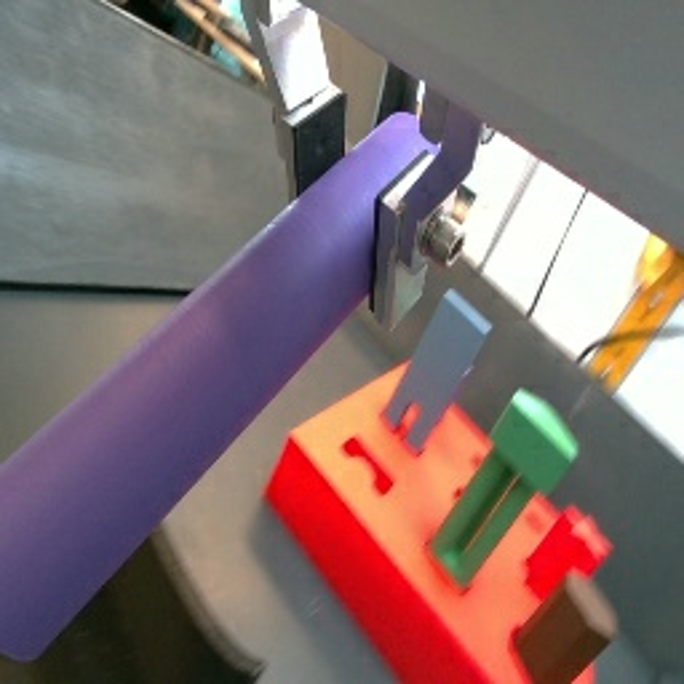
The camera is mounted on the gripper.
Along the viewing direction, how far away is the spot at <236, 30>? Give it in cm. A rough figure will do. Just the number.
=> 295
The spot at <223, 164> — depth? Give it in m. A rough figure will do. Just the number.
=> 0.49
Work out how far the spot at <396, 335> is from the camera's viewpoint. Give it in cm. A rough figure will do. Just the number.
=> 59
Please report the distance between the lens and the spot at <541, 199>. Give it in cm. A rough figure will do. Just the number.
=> 56
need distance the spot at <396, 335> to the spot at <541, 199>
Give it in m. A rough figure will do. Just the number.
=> 0.24
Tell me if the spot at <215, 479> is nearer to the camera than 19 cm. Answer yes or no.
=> no
